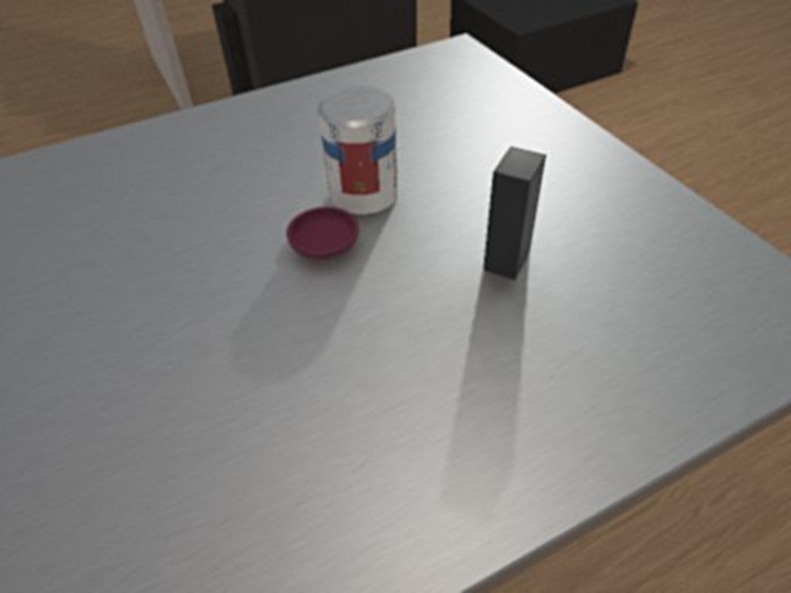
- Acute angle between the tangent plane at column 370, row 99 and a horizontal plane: 0 deg
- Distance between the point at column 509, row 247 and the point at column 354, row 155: 171 millimeters
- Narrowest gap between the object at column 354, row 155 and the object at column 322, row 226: 7 millimeters
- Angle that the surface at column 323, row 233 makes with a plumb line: 90 deg
